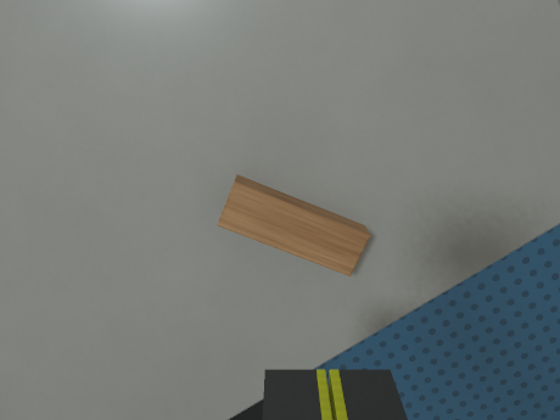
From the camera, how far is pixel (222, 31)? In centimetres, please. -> Estimated at 21.2 centimetres.
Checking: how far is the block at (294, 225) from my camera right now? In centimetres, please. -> Estimated at 22.3 centimetres.
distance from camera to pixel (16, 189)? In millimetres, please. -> The depth is 233 millimetres.
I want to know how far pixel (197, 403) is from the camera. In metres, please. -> It's 0.271 metres away.
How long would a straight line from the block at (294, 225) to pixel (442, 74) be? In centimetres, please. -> Roughly 9.7 centimetres.
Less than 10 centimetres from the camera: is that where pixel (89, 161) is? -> No.
